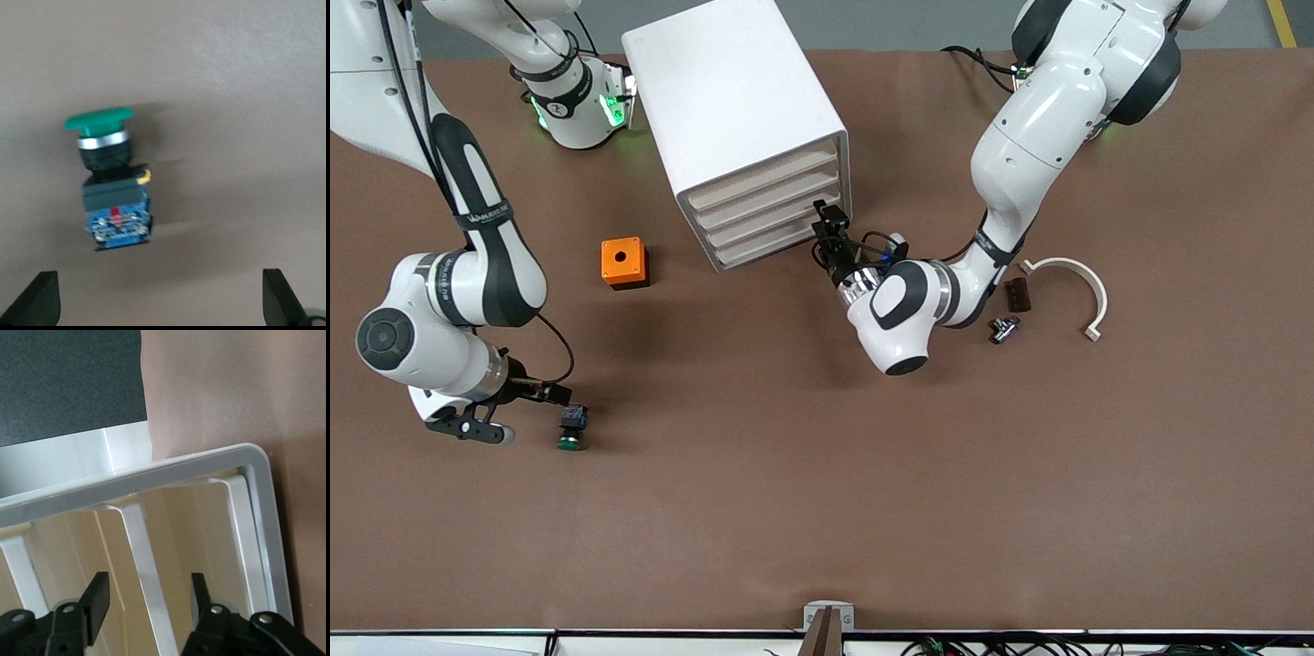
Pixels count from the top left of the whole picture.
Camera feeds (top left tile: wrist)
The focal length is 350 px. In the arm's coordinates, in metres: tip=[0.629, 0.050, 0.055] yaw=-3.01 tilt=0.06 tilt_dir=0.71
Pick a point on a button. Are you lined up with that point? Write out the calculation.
Button: pixel (110, 180)
Spot straight below the gripper: (171, 227)
Gap right in the picture ≈ -0.034 m
Gap up in the picture ≈ 0.036 m
Picture right, in the arm's axes = (cos(yaw), sin(yaw)) = (cos(-3.01), sin(-3.01)) = (-0.991, -0.131)
Picture up, in the arm's axes = (-sin(yaw), cos(yaw)) = (0.131, -0.991)
Move = gap right × picture right + gap up × picture up = -0.034 × (-0.991, -0.131) + 0.036 × (0.131, -0.991) = (0.038, -0.031) m
Goal = tip + move = (0.629, 0.050) + (0.038, -0.031) = (0.667, 0.019) m
Distance to move = √(0.038² + (-0.031)²) = 0.049 m
Lined up (within 0.02 m)? 0.049 ≥ 0.02, so no
